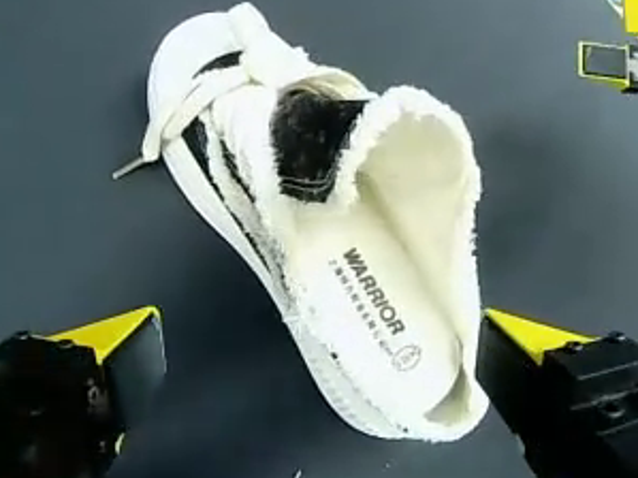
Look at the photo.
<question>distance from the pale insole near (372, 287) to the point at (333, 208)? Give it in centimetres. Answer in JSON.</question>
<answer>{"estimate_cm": 10.5}</answer>
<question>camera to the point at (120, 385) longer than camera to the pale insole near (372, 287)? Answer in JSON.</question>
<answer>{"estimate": false}</answer>
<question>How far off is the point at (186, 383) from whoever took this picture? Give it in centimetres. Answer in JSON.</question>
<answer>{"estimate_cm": 21.5}</answer>
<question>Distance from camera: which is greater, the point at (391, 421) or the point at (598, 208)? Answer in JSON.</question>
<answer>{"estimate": "point at (598, 208)"}</answer>
